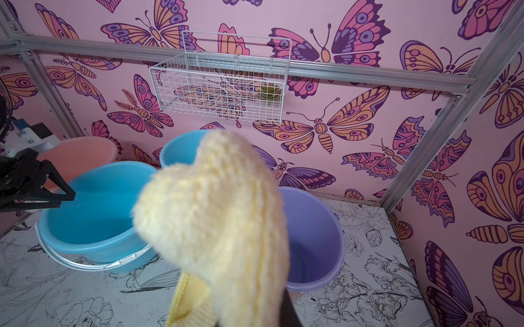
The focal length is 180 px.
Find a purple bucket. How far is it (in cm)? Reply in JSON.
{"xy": [313, 226], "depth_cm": 44.5}
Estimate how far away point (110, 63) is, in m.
0.552
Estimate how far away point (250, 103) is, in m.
0.557
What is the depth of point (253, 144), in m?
0.638
